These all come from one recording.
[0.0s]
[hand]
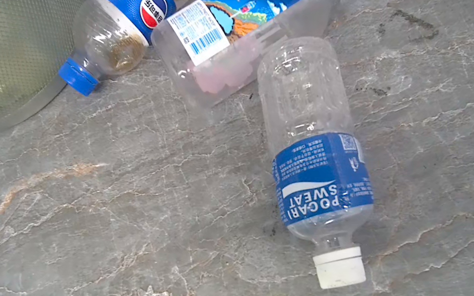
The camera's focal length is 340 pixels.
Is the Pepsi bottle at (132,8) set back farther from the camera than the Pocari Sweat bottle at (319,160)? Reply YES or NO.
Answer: YES
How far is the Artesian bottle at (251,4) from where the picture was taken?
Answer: 256 millimeters
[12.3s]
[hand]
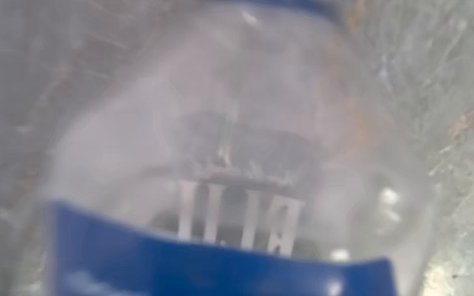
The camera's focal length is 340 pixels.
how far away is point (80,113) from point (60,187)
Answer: 25 millimeters
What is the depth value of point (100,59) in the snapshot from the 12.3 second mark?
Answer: 104 millimeters
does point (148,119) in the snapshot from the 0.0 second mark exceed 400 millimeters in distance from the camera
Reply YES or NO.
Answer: NO
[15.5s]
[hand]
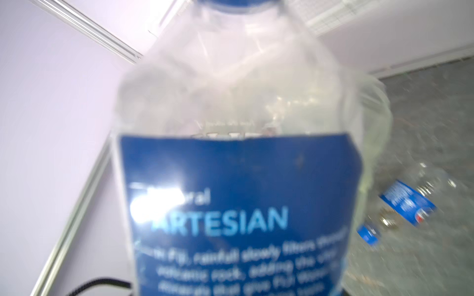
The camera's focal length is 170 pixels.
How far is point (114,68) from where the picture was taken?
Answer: 582 millimeters
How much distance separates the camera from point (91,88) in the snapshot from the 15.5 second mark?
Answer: 537 millimeters
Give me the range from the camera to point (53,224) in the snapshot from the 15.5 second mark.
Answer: 468 millimeters
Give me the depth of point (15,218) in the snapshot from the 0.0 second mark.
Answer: 304 millimeters
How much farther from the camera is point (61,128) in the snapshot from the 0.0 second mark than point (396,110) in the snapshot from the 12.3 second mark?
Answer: 231 millimeters
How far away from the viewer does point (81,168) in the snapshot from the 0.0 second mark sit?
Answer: 310 millimeters
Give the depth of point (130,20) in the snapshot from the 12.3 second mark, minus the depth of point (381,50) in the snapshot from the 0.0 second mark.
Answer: -202 millimeters
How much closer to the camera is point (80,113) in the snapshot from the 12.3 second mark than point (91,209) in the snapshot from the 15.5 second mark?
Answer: 414 millimeters
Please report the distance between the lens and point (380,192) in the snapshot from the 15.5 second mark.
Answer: 333 millimeters
